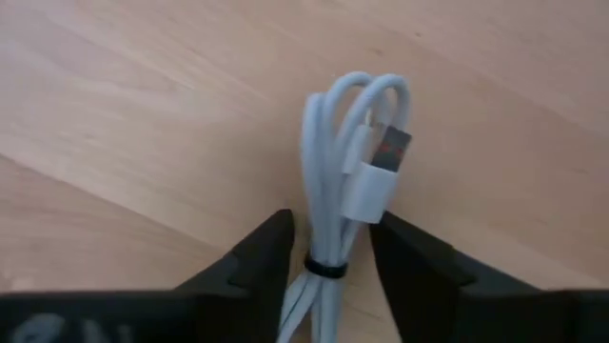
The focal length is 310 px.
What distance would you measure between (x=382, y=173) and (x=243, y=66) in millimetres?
55

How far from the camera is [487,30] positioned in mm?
99

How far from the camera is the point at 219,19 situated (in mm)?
97

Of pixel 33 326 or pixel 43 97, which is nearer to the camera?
pixel 33 326

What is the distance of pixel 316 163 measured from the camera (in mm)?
84

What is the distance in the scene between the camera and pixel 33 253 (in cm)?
10.1

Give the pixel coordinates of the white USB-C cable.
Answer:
(327, 181)

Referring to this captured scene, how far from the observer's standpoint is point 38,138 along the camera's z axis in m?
0.098

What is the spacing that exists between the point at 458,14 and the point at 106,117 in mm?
117

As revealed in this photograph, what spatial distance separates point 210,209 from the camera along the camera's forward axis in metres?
0.101

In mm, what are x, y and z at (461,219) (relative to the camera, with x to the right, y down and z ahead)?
(53, 16, 103)

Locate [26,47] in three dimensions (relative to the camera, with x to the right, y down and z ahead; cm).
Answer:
(-8.6, -3.9, 9.6)

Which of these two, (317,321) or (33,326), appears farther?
(317,321)

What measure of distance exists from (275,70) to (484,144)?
0.072 m

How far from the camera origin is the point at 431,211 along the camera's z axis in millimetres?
103

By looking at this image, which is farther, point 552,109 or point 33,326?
point 552,109

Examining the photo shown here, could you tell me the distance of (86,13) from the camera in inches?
3.76

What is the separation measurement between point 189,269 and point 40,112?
6.9 cm
